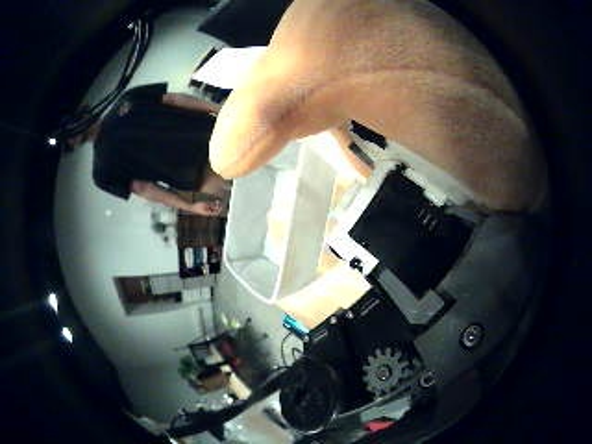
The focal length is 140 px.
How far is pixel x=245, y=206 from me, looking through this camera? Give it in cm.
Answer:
Roughly 41.0 cm.
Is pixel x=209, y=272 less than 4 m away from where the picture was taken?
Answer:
Yes.
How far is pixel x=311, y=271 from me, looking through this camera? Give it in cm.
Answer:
Roughly 34.4 cm.
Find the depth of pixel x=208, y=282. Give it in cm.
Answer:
Roughly 265.0 cm.
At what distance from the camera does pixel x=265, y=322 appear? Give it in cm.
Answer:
Roughly 165.7 cm.
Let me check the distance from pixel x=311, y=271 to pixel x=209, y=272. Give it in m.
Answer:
Roughly 2.963 m.
